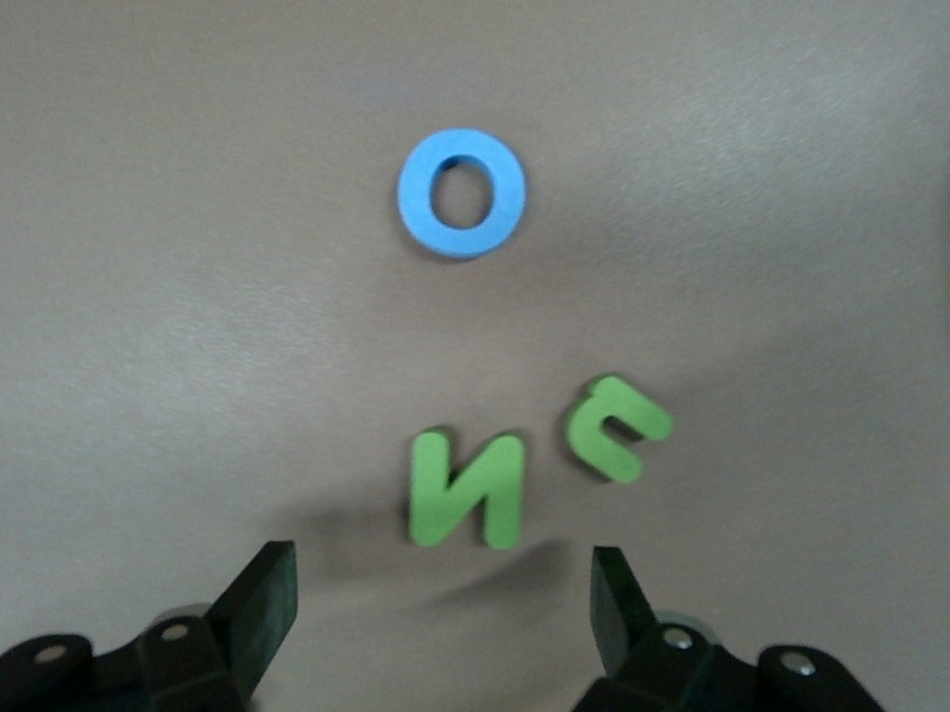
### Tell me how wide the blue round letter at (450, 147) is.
0.032 meters.

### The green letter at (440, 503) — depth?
0.157 meters.

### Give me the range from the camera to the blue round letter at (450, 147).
0.147 meters.

